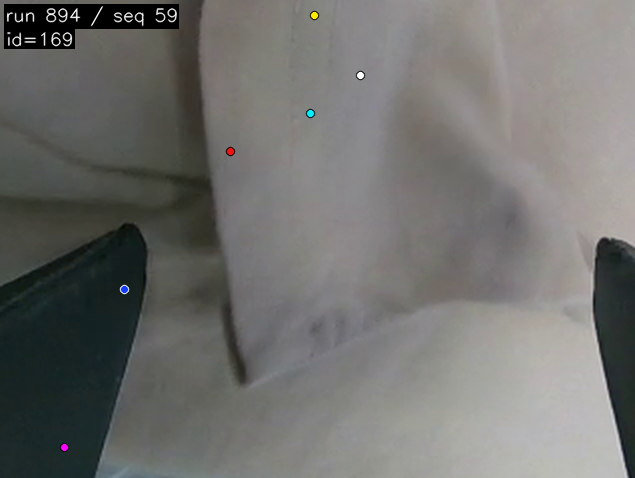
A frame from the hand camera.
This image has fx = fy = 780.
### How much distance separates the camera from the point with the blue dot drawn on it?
14.6 centimeters

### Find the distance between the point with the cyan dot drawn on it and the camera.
14.5 centimeters

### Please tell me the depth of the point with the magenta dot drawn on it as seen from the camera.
12.4 centimeters

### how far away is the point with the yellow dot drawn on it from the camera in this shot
13.9 centimeters

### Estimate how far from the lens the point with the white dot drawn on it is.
14.9 centimeters

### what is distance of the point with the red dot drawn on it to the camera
14.0 centimeters

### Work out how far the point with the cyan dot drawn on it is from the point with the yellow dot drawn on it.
1.8 centimeters

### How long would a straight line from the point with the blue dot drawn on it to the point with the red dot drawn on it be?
3.2 centimeters

